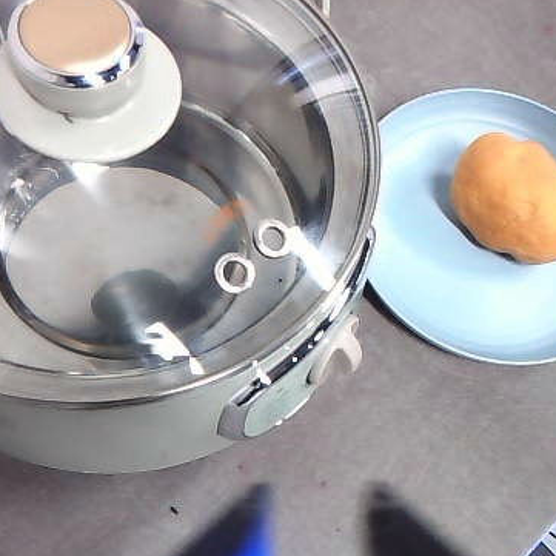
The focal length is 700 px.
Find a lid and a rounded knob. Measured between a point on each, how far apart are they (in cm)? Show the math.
Lid: pixel (26, 270), depth ~ 38.0 cm
Rounded knob: pixel (76, 43), depth ~ 24.5 cm
Offset across the image ~ 9.5 cm
Depth offset = 38.0 - 24.5 = 13.5 cm
Straight-line distance = sqrt(offset across the image**2 + depth offset**2) = sqrt(9.5**2 + 13.5**2) = 16.5 cm
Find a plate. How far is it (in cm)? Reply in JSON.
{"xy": [482, 305], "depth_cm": 44.7}
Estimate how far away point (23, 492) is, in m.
0.38
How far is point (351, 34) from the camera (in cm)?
51.1
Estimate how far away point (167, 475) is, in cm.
39.2
